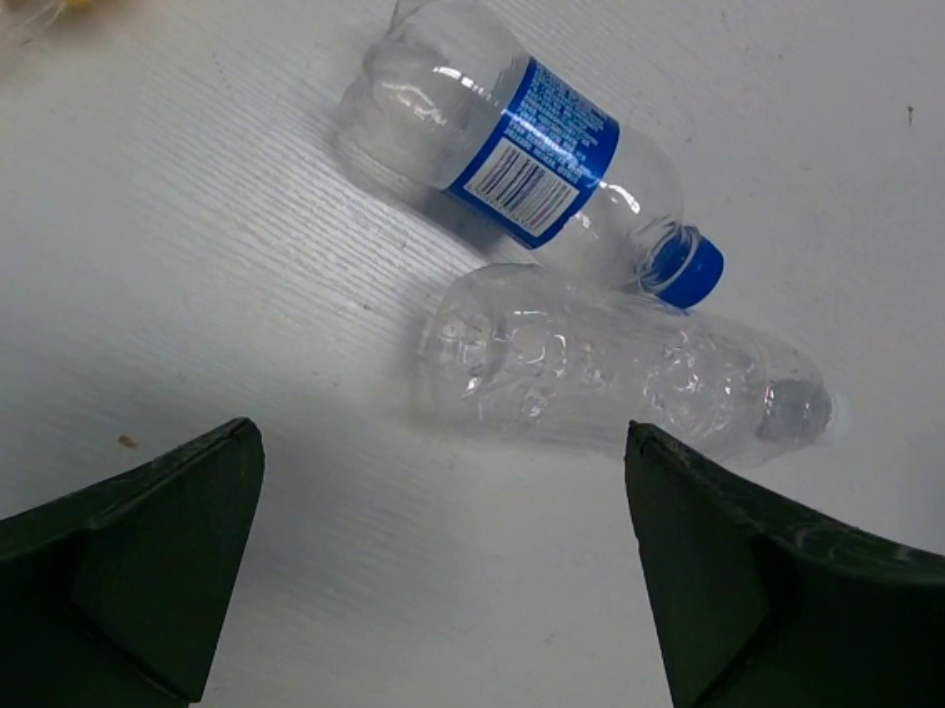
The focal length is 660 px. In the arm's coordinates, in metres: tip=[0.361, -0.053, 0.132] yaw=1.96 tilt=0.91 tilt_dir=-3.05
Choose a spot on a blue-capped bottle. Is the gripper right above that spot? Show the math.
Blue-capped bottle: at (452, 107)
Where the gripper would land: (345, 394)
Offset right in the image ~ 0.025 m
Offset up in the image ~ 0.099 m
Image right, in the arm's axes = (cos(yaw), sin(yaw)) = (cos(1.96), sin(1.96)) = (-0.379, 0.925)
Image up, in the arm's axes = (-sin(yaw), cos(yaw)) = (-0.925, -0.379)
Move = offset right * image right + offset up * image up = 0.025 * (-0.379, 0.925) + 0.099 * (-0.925, -0.379) = (-0.101, -0.014) m
Goal = tip + move = (0.361, -0.053) + (-0.101, -0.014) = (0.260, -0.067) m
Distance to move = sqrt((-0.101)**2 + (-0.014)**2) = 0.102 m
Lined up (within 0.02 m)? 0.102 >= 0.02, so no
